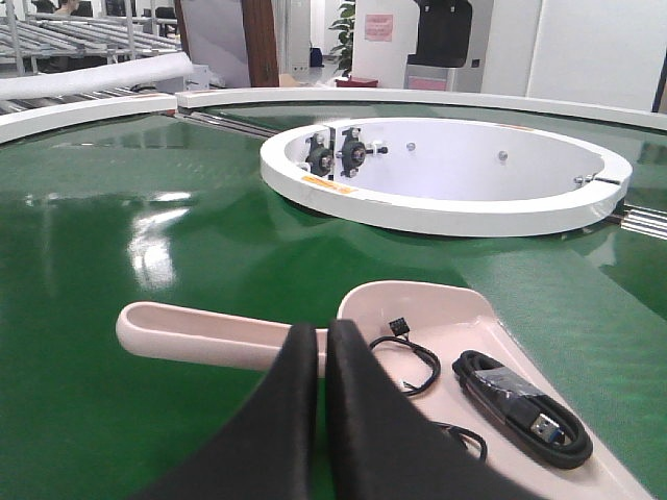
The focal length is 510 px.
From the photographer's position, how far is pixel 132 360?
0.38 meters

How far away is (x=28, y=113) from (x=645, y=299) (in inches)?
43.98

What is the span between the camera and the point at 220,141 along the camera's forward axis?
1.07 meters

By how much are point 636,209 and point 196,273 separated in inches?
24.47

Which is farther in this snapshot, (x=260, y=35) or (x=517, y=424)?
(x=260, y=35)

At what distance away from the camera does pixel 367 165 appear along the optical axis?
113.2 cm

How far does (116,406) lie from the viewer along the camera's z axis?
0.34 meters

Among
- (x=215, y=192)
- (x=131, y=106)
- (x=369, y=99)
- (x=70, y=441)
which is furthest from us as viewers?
(x=369, y=99)

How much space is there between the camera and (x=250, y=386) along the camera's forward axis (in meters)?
0.36

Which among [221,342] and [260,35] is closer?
[221,342]

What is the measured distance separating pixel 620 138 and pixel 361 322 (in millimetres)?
1114

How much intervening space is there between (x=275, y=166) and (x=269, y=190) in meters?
0.04

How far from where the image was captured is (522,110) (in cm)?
156.0

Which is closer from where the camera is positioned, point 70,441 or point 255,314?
point 70,441

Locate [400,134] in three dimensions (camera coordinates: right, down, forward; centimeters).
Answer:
(18.0, -20.6, 114.7)

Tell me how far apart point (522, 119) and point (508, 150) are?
15.71 inches

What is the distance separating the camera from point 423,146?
1155mm

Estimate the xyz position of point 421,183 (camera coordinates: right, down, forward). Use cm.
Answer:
(23.1, -9.8, 116.7)

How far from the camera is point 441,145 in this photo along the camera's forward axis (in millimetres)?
1149

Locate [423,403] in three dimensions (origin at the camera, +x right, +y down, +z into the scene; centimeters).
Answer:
(7.1, 12.1, 35.4)

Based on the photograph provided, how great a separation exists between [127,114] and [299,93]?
0.55 meters

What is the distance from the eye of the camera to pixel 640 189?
0.84 meters

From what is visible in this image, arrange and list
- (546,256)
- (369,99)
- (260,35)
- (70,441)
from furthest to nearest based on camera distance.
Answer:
1. (260,35)
2. (369,99)
3. (546,256)
4. (70,441)
